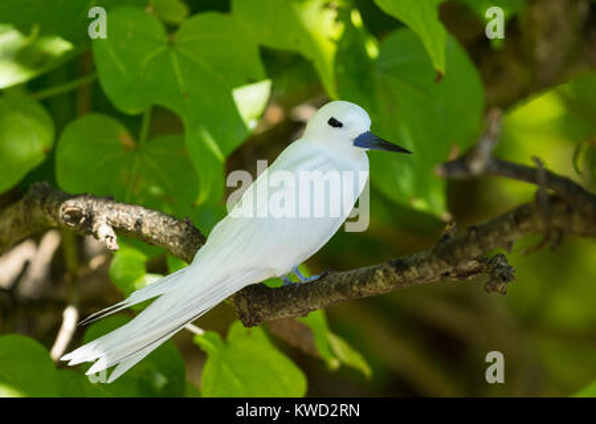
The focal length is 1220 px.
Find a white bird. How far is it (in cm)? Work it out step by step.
Position in the image: (247, 241)
Edge pixels: (88, 374), (368, 130)
Span in the image = √((368 - 88)² + (374 - 130)²) = 371 px
Actual span ≈ 22.5 cm
Depth = focal length · actual span / span in the image = 1220 · 22.5 / 371 = 74.0 cm
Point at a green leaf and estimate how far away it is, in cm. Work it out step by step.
Position in the image: (183, 80)
Edge pixels: (114, 11), (243, 139)
Span in the image = √((243 - 114)² + (139 - 11)²) = 182 px
Actual span ≈ 13.2 cm
Depth = focal length · actual span / span in the image = 1220 · 13.2 / 182 = 88.5 cm
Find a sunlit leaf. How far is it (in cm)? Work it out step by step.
Position in the image: (417, 115)
Edge pixels: (409, 31), (424, 211)
Span in the image = √((424 - 409)² + (211 - 31)²) = 181 px
Actual span ≈ 15.2 cm
Depth = focal length · actual span / span in the image = 1220 · 15.2 / 181 = 102.5 cm
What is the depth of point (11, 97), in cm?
95.0
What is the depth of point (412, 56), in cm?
104.2
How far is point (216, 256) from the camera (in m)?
0.725
